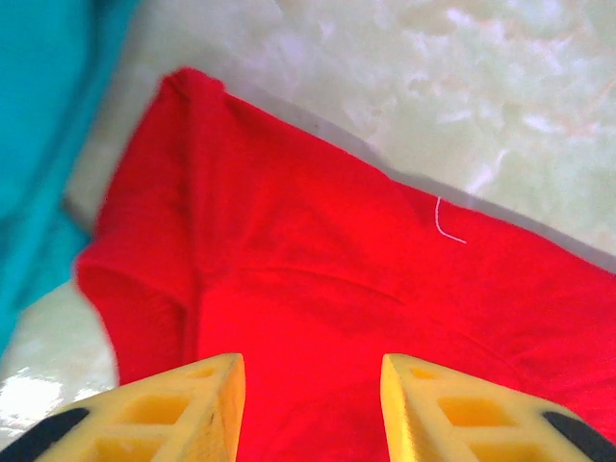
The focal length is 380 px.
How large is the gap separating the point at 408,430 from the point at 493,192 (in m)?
0.16

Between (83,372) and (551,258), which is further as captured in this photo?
(551,258)

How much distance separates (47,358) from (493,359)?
0.690 feet

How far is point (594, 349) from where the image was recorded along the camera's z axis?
8.66 inches

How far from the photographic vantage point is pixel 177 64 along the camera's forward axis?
0.483 ft

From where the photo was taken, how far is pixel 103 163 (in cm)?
14.4

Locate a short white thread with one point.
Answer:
[439,228]

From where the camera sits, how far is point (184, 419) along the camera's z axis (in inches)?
2.41

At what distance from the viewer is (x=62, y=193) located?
12.9 centimetres

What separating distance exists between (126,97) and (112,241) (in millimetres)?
58

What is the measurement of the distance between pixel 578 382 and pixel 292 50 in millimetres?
243

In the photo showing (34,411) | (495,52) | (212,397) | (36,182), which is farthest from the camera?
(495,52)

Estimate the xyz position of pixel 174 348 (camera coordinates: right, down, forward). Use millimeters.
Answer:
(-53, 47, 151)

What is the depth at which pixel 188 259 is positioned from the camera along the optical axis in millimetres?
138

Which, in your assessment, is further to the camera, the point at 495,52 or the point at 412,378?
the point at 495,52

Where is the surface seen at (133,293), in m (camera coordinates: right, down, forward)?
(-0.067, 0.024, 0.144)

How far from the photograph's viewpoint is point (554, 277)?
209 millimetres

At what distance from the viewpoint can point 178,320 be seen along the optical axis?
0.15 m
